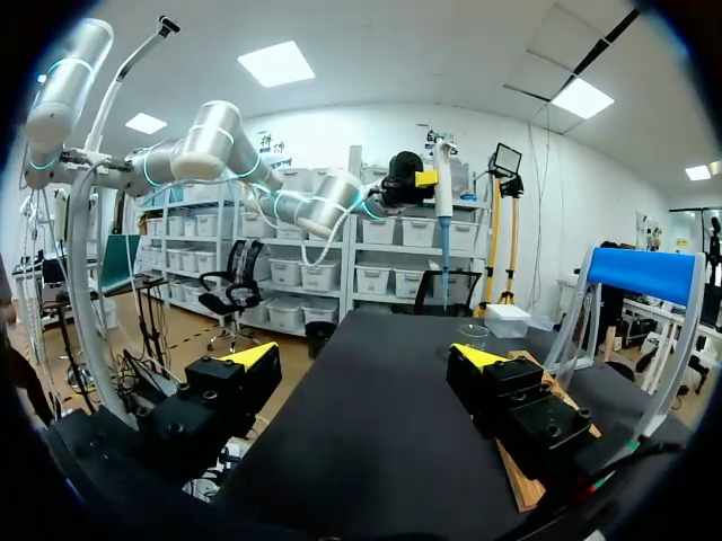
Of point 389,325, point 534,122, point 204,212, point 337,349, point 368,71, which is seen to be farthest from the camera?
point 204,212

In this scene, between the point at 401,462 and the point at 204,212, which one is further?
the point at 204,212

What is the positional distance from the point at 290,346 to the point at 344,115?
2537 mm

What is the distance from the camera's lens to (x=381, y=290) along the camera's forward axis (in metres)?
1.96

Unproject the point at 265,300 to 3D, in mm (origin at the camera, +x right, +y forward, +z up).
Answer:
(-1005, 2230, -366)

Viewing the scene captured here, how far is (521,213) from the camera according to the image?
7.120 ft

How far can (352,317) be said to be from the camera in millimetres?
727

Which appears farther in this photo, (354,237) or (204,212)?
(204,212)

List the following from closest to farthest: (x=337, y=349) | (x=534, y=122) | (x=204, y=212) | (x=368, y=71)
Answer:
1. (x=337, y=349)
2. (x=368, y=71)
3. (x=534, y=122)
4. (x=204, y=212)

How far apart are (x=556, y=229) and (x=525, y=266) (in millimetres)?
661

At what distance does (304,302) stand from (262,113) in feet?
8.20

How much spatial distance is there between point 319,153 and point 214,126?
228.3cm

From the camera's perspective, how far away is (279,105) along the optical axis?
7.627ft

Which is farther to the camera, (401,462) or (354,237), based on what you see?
(354,237)

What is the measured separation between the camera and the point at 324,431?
24.7cm

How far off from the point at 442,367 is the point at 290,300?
206.5 cm

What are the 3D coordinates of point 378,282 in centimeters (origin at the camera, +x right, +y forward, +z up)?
(10.5, 194.8, -15.0)

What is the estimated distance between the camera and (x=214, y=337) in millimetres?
1789

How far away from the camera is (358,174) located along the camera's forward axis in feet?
6.24

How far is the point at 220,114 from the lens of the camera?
37.4 cm

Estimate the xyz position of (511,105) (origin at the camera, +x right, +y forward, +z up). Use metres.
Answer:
(1.608, 1.815, 1.749)

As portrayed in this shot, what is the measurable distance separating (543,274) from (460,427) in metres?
2.70

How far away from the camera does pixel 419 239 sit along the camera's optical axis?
1883mm
